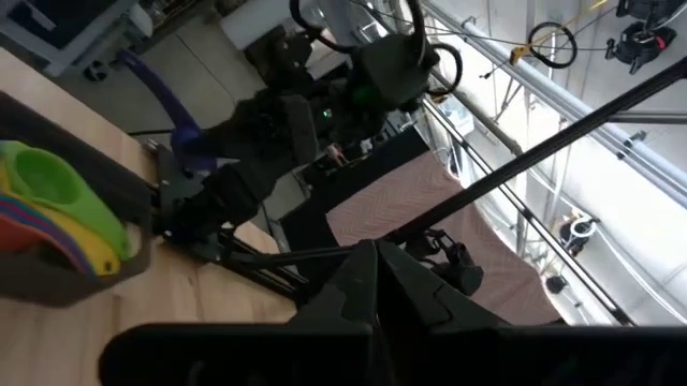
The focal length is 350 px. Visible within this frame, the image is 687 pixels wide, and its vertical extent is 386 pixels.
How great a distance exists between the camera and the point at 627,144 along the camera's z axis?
2727mm

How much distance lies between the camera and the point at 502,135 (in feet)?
13.586

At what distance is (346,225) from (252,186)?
275.5 cm

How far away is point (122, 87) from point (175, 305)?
2.343 meters

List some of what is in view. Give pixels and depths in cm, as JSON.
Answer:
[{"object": "basket", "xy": [64, 272], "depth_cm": 28.7}]

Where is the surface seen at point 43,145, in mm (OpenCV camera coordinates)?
(-283, -48, 322)

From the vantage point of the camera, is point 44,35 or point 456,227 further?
point 456,227

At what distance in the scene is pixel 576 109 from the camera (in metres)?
2.966

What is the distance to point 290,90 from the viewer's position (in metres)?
0.350

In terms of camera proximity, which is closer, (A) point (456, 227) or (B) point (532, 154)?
(B) point (532, 154)

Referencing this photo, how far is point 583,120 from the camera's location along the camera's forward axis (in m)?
0.754

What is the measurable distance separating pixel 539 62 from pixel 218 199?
3765mm

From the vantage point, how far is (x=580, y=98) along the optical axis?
10.355 ft

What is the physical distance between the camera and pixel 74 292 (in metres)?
0.309

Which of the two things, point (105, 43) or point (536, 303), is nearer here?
point (105, 43)

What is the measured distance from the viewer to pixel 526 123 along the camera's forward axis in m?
4.012

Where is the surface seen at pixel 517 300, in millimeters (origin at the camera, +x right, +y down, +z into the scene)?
(1223, 742, 2454)

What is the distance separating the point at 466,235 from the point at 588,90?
1.690 metres
